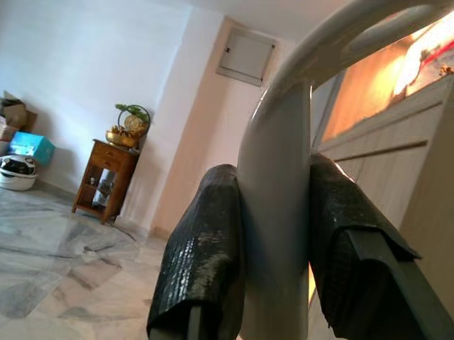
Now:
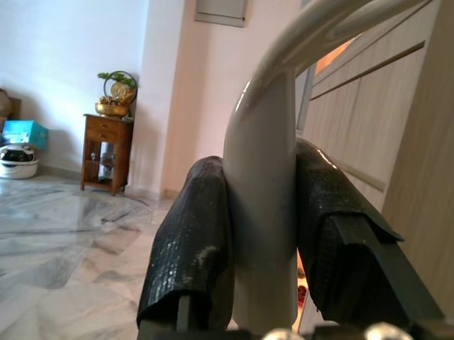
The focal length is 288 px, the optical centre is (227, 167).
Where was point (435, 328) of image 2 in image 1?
on the gripper
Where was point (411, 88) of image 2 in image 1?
[411, 182]
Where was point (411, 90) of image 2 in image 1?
[411, 183]
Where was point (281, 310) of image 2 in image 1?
on the gripper
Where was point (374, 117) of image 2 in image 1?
[373, 200]
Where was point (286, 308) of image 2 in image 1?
on the gripper
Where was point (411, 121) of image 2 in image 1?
[408, 214]
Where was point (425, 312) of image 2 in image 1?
on the gripper
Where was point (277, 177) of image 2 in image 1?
moved
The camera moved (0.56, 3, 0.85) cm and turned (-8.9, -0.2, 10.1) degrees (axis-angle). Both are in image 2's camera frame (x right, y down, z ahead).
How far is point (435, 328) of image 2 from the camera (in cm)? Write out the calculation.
In image 1: it moves with the camera, so can't triangulate
Estimated depth ≈ 6.5 cm
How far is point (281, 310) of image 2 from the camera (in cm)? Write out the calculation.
In image 1: it moves with the camera, so can't triangulate
Estimated depth ≈ 8.4 cm
